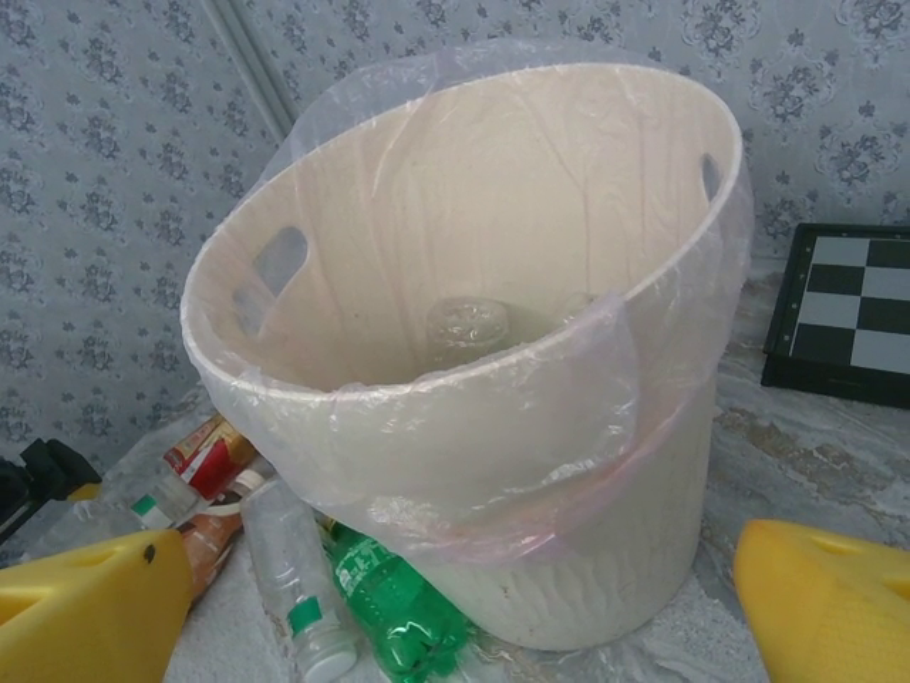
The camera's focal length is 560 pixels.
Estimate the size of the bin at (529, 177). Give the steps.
True span ≈ 24.0 cm
Opposite edges: (188, 278), (714, 374)
Apparent span = √((714 − 188)² + (374 − 278)²) = 535 px
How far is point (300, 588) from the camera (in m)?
0.421
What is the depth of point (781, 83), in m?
0.484
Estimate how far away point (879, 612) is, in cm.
6.3
